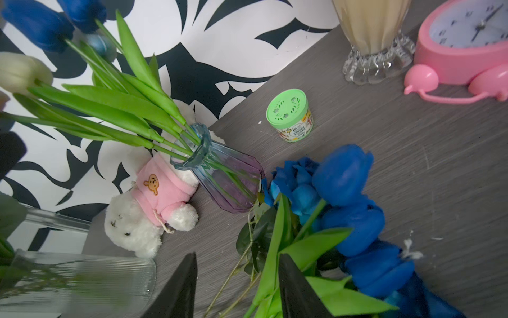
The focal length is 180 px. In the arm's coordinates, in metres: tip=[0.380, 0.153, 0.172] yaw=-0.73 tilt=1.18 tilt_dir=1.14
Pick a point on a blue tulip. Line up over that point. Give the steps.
Blue tulip: at (362, 216)
Where the gripper would land: (327, 280)
Gap right in the picture ≈ 0.057 m
Gap up in the picture ≈ 0.031 m
Picture right, in the arm's axes = (cos(yaw), sin(yaw)) = (cos(-0.73), sin(-0.73)) = (0.745, -0.667)
Picture up, in the arm's axes = (-sin(yaw), cos(yaw)) = (0.667, 0.745)
Move = gap right × picture right + gap up × picture up = 0.057 × (0.745, -0.667) + 0.031 × (0.667, 0.745) = (0.063, -0.015) m
Goal = tip + move = (0.380, 0.153) + (0.063, -0.015) = (0.443, 0.138) m
Distance to move = √(0.063² + (-0.015)²) = 0.065 m
Lined up before moving (within 0.02 m)? 0.065 ≥ 0.02, so no
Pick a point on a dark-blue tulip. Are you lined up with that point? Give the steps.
Dark-blue tulip: at (339, 178)
Where the gripper would land: (327, 280)
Gap right in the picture ≈ 0.053 m
Gap up in the picture ≈ 0.050 m
Picture right, in the arm's axes = (cos(yaw), sin(yaw)) = (cos(-0.73), sin(-0.73)) = (0.745, -0.667)
Picture up, in the arm's axes = (-sin(yaw), cos(yaw)) = (0.667, 0.745)
Move = gap right × picture right + gap up × picture up = 0.053 × (0.745, -0.667) + 0.050 × (0.667, 0.745) = (0.073, 0.002) m
Goal = tip + move = (0.380, 0.153) + (0.073, 0.002) = (0.453, 0.155) m
Distance to move = √(0.073² + 0.002²) = 0.073 m
Lined up (within 0.02 m)? 0.073 ≥ 0.02, so no
